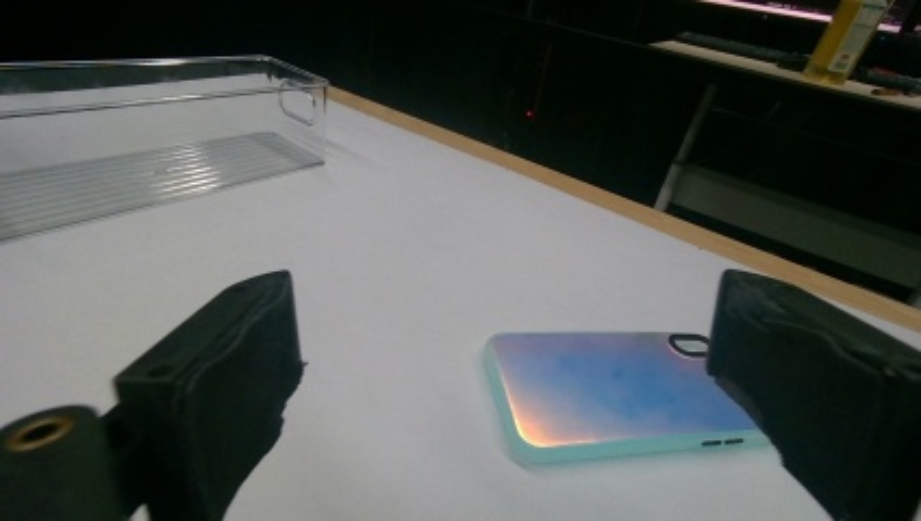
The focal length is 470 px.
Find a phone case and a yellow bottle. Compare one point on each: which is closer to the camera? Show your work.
Phone case: at (602, 396), depth ≈ 23.0 cm
Yellow bottle: at (848, 31), depth ≈ 93.3 cm
Compare the depths: 23.0 < 93.3
Closer to the camera: phone case
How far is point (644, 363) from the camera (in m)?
0.254
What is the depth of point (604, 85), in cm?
162.0
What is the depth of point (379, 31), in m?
1.532
